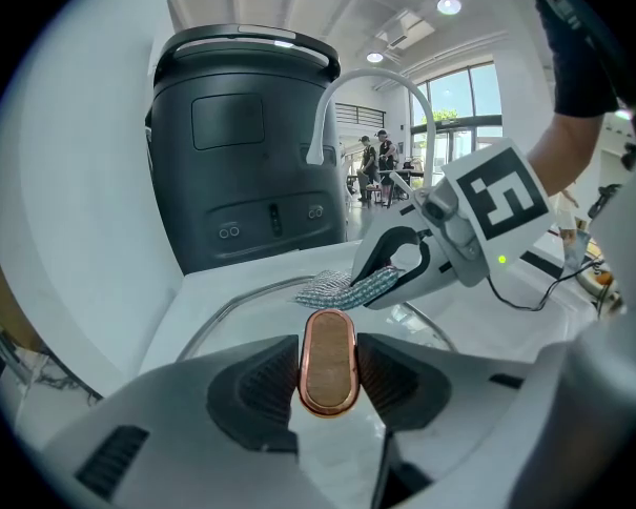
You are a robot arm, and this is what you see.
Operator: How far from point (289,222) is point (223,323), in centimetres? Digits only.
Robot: 31
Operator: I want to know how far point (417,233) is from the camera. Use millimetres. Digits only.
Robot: 139
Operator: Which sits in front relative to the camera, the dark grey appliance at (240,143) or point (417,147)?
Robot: dark grey appliance at (240,143)
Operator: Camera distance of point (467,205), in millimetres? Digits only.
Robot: 85
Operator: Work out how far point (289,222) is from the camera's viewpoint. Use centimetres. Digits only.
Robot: 43
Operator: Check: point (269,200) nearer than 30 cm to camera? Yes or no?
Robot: no
